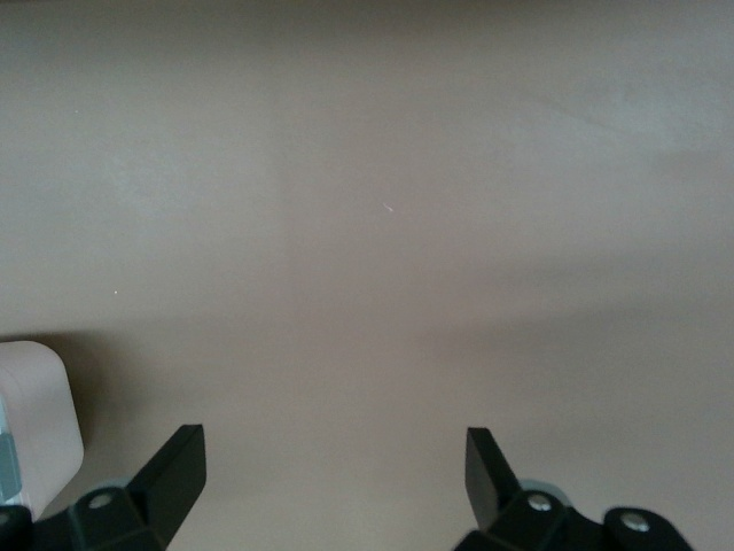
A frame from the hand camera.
The spot at pixel (497, 204) appears at a camera distance of 0.547 m.
The z-distance from the camera to the spot at pixel (172, 200) is 0.539 m.
Taking depth into account, the spot at pixel (693, 441) and the spot at pixel (220, 512) are 0.653 m apart.
The scene depth at the spot at pixel (220, 512) is 0.604 m.
The depth of the spot at pixel (693, 441) is 0.599 m.
The estimated distance from the spot at pixel (205, 262) to the spot at pixel (172, 200) is 0.085 m.
The 3D distance between the spot at pixel (102, 165) and the spot at pixel (215, 101) comes to 0.158 m.
Judging by eye, the spot at pixel (215, 101) is 0.523 m from the camera.
